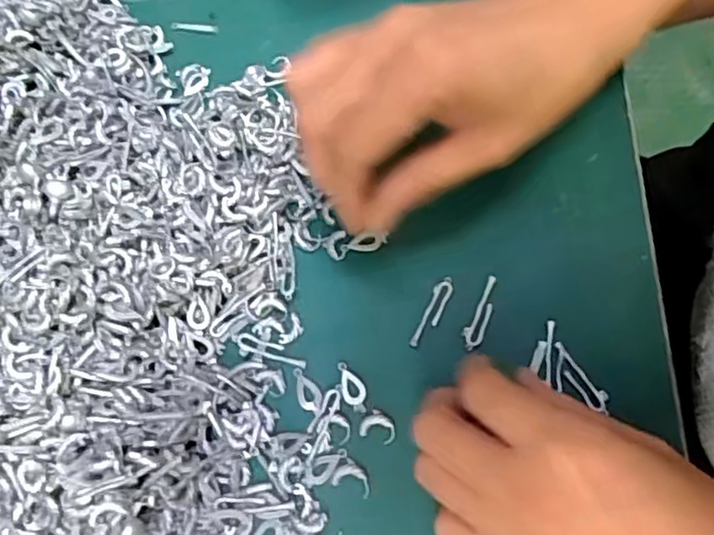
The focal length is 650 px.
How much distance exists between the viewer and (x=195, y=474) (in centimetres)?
25.4

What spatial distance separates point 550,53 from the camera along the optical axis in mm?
220

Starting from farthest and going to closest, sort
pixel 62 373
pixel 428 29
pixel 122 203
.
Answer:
pixel 122 203
pixel 62 373
pixel 428 29

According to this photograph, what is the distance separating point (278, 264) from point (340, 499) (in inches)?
4.05

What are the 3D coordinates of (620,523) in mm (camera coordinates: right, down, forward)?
(76, 74, 188)

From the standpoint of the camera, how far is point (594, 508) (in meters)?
0.19

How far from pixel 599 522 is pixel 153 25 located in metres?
0.30

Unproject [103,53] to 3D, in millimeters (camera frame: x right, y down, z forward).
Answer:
(-122, -104, 316)

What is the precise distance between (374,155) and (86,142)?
151mm

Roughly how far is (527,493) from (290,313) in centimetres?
12.9

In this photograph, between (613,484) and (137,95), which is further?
(137,95)

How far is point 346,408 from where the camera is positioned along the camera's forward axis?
271 mm

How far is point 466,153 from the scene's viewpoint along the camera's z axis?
9.31 inches

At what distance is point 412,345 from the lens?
10.99 inches

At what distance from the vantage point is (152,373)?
272 millimetres

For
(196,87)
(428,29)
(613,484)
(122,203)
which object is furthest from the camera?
(196,87)

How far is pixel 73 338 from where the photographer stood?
271 millimetres

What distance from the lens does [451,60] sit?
209mm

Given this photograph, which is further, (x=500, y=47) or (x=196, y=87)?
(x=196, y=87)

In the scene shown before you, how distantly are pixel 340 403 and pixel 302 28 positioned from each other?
0.19 metres

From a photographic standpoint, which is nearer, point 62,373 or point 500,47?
point 500,47

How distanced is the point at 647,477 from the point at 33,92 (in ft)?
0.99

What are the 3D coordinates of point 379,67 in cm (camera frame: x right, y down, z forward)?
(0.7, -6.6, 21.7)
